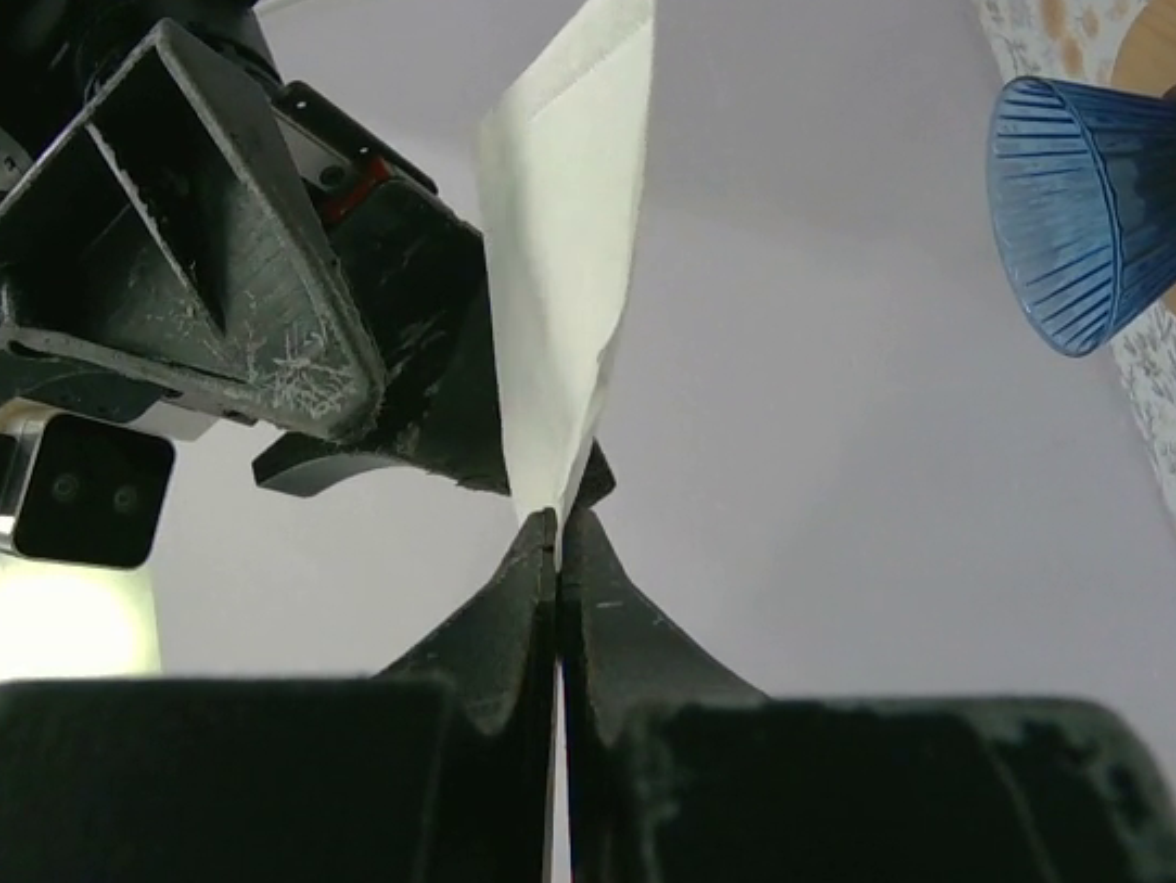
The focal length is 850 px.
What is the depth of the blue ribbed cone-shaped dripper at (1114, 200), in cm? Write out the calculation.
Physical size ≈ 7.7 cm
Edge pixels: (1096, 345), (1128, 95)
Size in pixels = √((1128 - 1096)² + (345 - 95)²) = 252 px
Depth = focal length × physical size / size in pixels = 850 × 7.7 / 252 = 26.0 cm
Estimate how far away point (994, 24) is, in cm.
73.1
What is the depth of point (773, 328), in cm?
77.2
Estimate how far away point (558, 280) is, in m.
0.145
